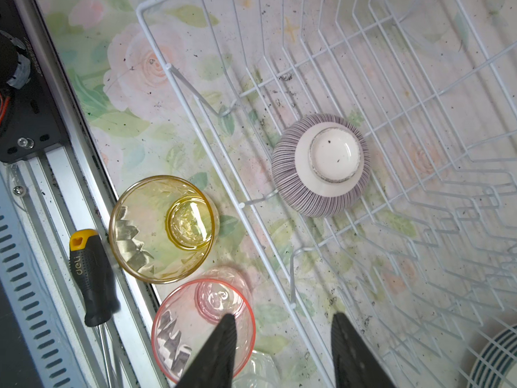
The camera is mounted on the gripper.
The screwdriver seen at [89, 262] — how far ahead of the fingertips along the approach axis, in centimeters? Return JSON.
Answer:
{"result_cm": 12.6}
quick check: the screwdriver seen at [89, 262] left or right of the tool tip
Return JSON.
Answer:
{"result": "left"}
